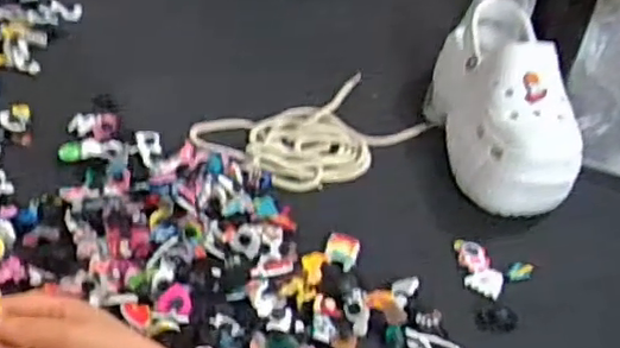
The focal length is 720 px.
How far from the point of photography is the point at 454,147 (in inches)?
28.51

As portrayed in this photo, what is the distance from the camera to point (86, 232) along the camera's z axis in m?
0.615

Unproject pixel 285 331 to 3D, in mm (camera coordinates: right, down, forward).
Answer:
(-19, 123, 556)

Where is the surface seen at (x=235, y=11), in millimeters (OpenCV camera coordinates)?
(-109, -239, 1059)

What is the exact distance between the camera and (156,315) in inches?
21.38

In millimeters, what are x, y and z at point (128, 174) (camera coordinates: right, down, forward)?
(-171, 0, 673)

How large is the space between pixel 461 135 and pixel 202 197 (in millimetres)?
263

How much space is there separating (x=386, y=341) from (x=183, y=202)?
0.711ft

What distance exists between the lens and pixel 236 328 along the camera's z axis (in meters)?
0.558

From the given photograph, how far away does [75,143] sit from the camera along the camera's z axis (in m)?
0.704

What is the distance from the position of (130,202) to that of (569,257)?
55.3cm

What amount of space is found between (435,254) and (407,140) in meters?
0.135

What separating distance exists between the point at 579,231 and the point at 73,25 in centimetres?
66.2

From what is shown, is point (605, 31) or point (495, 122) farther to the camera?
point (605, 31)

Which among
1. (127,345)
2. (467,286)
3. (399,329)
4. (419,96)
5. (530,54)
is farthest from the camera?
(419,96)

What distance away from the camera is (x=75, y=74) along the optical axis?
813 millimetres

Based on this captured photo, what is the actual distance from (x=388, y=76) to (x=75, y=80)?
0.366m

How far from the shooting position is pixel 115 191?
0.652 meters

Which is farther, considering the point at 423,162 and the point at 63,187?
the point at 423,162

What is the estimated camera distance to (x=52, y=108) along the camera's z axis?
2.477ft

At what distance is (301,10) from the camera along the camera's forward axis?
1.006 metres

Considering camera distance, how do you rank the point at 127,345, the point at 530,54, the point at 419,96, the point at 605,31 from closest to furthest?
the point at 127,345 → the point at 530,54 → the point at 419,96 → the point at 605,31

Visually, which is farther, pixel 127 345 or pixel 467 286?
pixel 467 286
